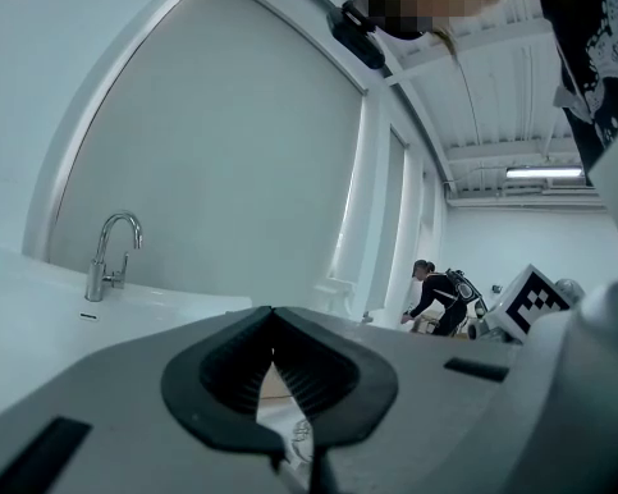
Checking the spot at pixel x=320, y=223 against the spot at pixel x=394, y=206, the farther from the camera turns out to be the spot at pixel x=394, y=206.
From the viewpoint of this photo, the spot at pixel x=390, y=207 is 195cm away.
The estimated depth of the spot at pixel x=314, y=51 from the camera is 100cm.
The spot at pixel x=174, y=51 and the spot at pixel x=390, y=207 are 210cm apart.
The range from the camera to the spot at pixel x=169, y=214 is 62cm.
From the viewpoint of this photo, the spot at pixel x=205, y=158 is 68cm away.
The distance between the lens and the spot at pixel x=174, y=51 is 45cm.
